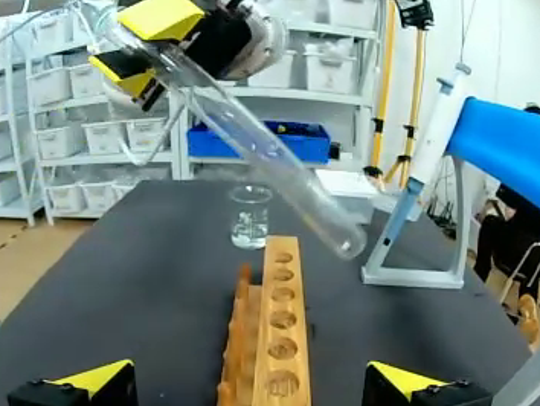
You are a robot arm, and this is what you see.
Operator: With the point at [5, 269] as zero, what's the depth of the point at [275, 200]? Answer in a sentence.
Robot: My estimate is -89.4 cm.
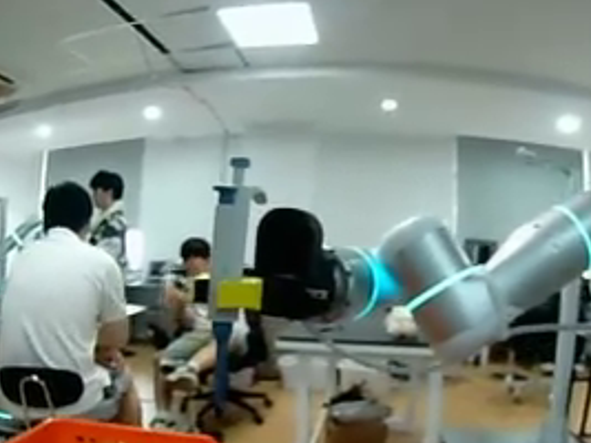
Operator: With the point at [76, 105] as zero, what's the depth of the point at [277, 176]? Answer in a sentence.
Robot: My estimate is 128.8 cm.
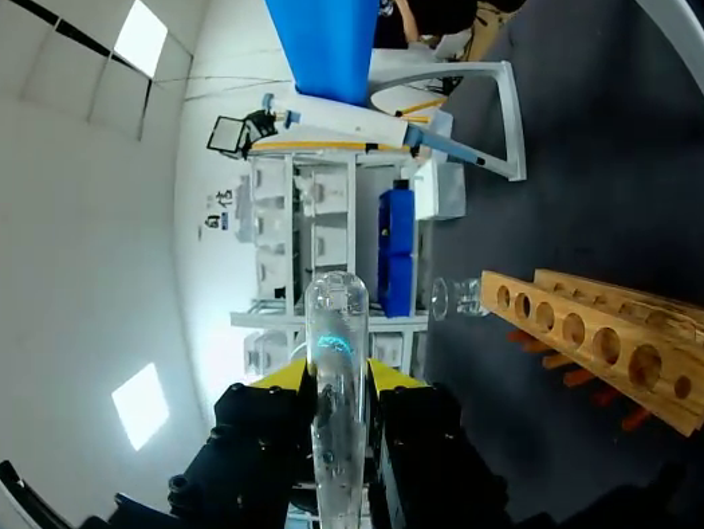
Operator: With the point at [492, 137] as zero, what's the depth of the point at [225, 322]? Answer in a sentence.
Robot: My estimate is 210.0 cm.
